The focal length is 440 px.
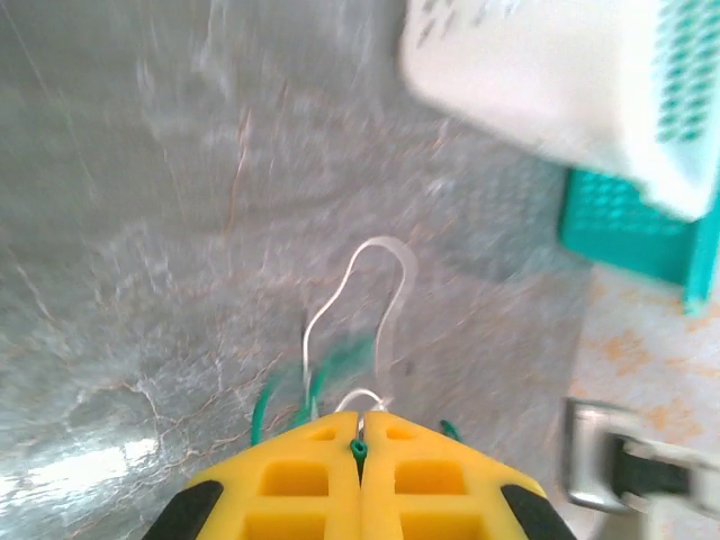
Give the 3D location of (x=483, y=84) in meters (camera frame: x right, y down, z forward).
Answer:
(0.047, -0.068, 0.162)

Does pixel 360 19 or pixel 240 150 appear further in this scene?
pixel 360 19

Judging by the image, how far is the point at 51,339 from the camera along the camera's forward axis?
0.115 metres

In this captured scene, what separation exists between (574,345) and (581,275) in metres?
0.084

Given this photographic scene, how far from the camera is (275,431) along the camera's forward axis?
17.9cm

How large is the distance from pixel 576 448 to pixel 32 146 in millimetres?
208

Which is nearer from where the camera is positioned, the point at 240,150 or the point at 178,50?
the point at 178,50

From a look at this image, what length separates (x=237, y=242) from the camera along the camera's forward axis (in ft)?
0.499

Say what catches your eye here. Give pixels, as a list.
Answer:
- green cable [359,449]

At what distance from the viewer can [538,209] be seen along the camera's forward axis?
0.353 meters

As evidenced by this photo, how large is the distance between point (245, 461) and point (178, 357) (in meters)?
0.082

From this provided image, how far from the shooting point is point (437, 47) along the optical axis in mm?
171

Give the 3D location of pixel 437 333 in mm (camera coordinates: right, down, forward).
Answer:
(49, 37, 263)

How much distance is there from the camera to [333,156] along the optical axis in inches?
7.05

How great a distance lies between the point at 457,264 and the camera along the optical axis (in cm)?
26.8

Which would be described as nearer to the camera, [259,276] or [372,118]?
[259,276]

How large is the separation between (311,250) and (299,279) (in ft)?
0.041

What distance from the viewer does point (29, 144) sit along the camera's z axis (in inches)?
4.13
